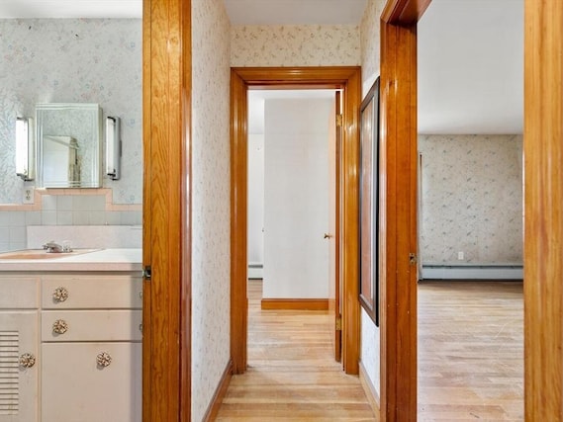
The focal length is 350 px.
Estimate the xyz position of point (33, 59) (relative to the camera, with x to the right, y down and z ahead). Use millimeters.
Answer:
(-1491, -910, 2149)

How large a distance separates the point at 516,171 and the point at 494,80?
2.86 meters

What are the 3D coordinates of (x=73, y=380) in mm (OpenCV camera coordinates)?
(-875, 718, 1502)

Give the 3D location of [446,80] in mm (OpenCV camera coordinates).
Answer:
(1750, -1381, 3633)

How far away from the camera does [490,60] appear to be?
3.13m

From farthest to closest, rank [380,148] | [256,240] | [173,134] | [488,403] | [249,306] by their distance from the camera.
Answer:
1. [256,240]
2. [249,306]
3. [488,403]
4. [380,148]
5. [173,134]

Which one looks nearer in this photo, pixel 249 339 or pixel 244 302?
pixel 244 302

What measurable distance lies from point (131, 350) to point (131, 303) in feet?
0.66

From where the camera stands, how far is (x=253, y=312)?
392cm

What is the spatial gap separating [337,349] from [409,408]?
107 cm

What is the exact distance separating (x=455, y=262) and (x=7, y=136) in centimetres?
605

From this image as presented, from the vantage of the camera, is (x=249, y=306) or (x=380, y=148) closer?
(x=380, y=148)

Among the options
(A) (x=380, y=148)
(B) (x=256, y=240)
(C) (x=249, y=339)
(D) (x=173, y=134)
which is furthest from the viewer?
(B) (x=256, y=240)

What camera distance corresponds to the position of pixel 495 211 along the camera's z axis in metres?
5.80

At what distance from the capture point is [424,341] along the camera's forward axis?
10.2ft

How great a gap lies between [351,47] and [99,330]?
2.28 m

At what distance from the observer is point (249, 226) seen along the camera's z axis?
18.3 ft

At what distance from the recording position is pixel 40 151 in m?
2.16

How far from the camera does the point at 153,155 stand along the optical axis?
4.11 ft

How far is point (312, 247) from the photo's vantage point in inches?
158

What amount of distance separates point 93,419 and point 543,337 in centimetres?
168

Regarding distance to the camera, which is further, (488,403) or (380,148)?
(488,403)

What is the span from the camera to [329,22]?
2.39 m
